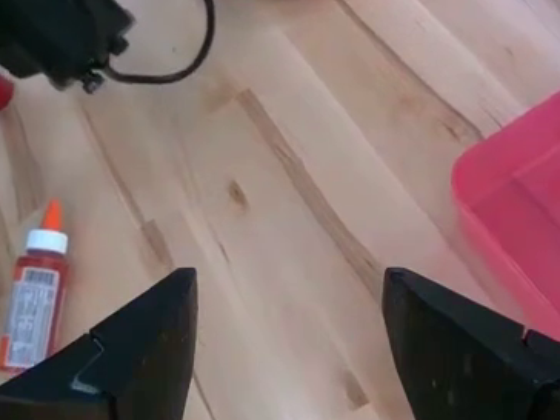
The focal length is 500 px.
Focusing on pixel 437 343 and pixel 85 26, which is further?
pixel 85 26

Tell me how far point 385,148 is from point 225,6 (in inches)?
7.08

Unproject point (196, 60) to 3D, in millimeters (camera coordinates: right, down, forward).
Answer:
(-65, -116, 386)

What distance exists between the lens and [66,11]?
23.3cm

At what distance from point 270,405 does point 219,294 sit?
0.07 metres

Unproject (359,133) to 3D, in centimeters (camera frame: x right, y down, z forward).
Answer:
(5.2, -5.1, 33.6)

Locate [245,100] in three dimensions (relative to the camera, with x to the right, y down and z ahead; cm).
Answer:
(-2.6, -8.0, 36.6)

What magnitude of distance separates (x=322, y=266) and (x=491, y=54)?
6.94 inches

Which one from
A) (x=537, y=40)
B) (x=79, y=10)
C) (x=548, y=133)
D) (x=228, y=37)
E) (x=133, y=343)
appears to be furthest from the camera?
(x=228, y=37)

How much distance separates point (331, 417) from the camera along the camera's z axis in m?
0.29

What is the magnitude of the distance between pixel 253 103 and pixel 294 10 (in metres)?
0.08

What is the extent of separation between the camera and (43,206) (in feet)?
1.25

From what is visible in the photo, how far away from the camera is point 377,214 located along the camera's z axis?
31.6 cm

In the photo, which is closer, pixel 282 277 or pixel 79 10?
pixel 79 10

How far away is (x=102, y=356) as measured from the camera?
6.7 cm

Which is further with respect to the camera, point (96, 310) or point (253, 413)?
point (96, 310)

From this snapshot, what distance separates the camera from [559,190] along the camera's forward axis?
0.29 metres

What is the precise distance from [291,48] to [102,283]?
0.716 feet

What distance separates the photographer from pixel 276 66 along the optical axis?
1.210ft

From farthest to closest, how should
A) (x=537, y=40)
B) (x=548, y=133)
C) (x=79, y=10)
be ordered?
(x=537, y=40) → (x=548, y=133) → (x=79, y=10)

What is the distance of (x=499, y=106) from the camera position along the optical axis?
0.32 meters

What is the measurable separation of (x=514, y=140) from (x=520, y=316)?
96 mm

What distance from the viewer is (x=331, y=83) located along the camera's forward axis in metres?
0.35
